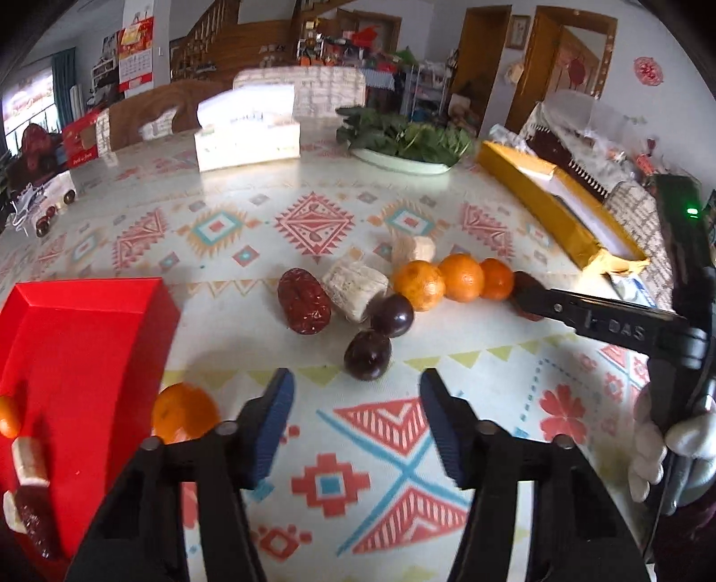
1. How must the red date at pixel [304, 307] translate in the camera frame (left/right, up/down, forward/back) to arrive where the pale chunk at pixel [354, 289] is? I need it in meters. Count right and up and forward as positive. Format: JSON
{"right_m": 0.027, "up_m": 0.010, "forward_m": 0.004}
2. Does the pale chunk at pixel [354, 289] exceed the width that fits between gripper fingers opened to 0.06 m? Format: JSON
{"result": false}
